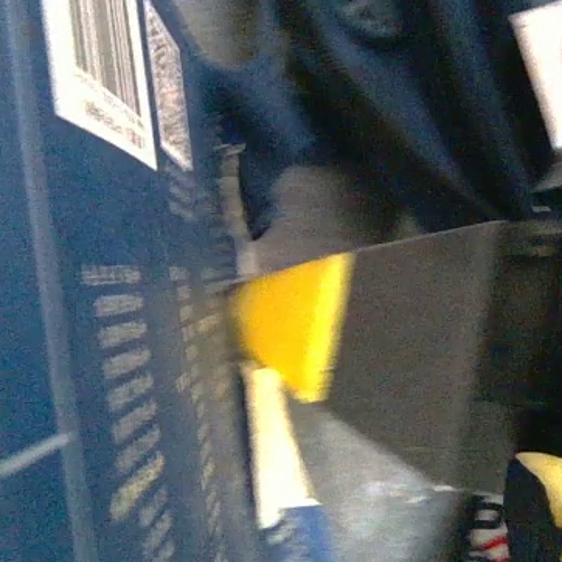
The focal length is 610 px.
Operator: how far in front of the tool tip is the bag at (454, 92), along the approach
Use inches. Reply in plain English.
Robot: The along-axis distance from the fingertips to the bag at (454, 92) works out to 5.8 inches.
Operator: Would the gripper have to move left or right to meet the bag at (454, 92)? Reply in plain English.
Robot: To bring the tool in line with the bag at (454, 92), nudge it right.
